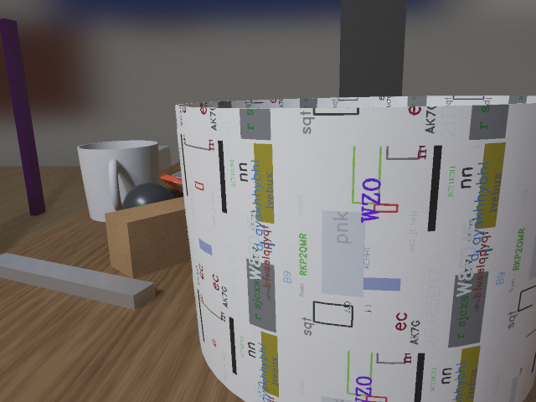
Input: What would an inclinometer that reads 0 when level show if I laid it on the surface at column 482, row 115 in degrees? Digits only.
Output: 89
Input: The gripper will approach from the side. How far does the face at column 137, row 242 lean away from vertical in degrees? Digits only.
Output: 0
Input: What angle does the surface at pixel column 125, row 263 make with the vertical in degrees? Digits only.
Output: 0
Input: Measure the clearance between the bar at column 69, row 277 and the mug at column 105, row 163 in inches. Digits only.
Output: 4.7
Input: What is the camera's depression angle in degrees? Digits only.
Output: 14
